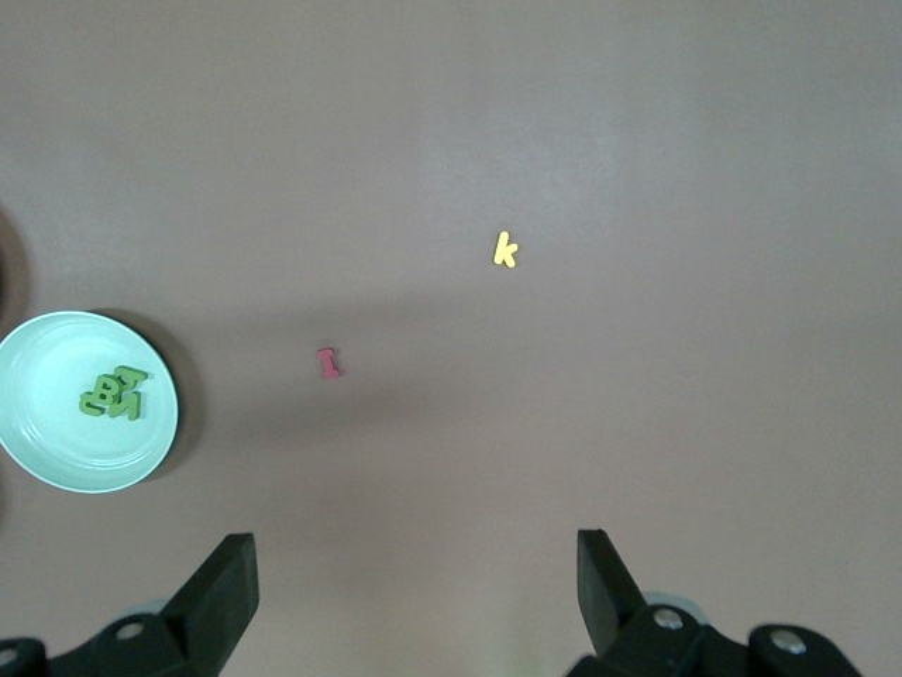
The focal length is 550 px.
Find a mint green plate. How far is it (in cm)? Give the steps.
Position in the image: (54, 356)
Endpoints: (89, 313), (89, 492)
Size in the image = 492 - 313 = 179 px
Real size ≈ 19.6 cm
Depth = focal length · real size / size in the image = 550 · 19.6 / 179 = 60.2 cm
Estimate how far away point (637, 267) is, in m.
0.570
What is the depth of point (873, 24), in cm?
52.8
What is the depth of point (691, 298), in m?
0.577
